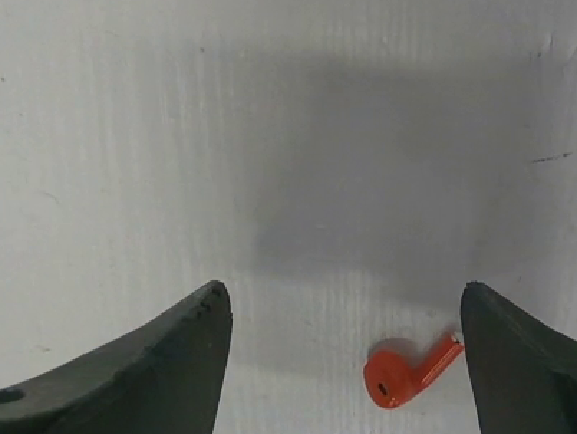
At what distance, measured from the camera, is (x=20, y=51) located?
17.4 cm

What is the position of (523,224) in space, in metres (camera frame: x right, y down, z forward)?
(0.063, 0.002, 0.143)

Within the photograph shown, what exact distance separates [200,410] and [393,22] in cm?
10.2

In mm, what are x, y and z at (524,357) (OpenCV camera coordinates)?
(41, 24, 93)

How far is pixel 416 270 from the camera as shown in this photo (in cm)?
15.6

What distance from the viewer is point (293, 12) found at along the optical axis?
14.5cm

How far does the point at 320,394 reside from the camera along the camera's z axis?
0.589 ft

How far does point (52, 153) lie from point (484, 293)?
136 mm

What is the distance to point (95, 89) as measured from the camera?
170 mm

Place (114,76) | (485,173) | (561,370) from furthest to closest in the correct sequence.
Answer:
(114,76) > (485,173) > (561,370)

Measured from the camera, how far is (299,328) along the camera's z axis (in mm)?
174

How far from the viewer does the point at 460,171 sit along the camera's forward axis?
14.4 centimetres

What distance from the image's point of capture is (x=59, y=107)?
0.176 metres

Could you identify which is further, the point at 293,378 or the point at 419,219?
the point at 293,378

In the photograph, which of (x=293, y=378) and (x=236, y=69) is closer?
(x=236, y=69)

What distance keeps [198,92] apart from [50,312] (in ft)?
0.322

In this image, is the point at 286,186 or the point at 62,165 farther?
the point at 62,165

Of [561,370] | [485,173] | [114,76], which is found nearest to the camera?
[561,370]

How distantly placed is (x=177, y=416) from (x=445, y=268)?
0.084m

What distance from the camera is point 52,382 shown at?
0.279 ft

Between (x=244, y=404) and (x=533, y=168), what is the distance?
12.0 centimetres

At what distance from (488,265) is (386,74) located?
59 mm

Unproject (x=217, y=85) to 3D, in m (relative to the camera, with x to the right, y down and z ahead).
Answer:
(-0.019, -0.036, 0.158)
